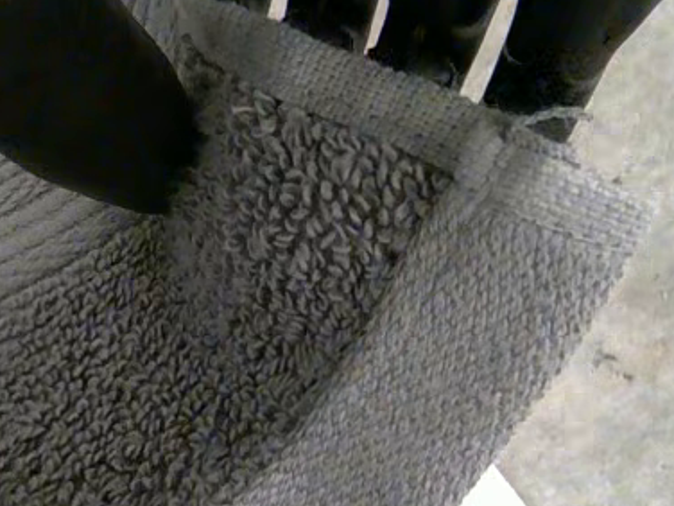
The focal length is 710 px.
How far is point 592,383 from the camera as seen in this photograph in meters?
0.492

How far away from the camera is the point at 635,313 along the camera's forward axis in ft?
1.576

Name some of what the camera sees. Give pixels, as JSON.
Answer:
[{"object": "towel", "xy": [34, 449]}]

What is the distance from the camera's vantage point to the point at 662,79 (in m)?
0.467

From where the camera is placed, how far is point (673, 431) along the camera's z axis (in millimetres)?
477

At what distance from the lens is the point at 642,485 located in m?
0.485

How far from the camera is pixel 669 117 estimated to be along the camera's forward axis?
1.532 ft

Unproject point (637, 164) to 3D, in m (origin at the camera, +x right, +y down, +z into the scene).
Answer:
(0.186, -0.055, 0.474)

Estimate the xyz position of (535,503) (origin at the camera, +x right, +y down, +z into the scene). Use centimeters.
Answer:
(13.9, 17.8, 51.0)

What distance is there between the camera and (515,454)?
1.682 ft

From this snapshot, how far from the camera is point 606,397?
48.9 cm
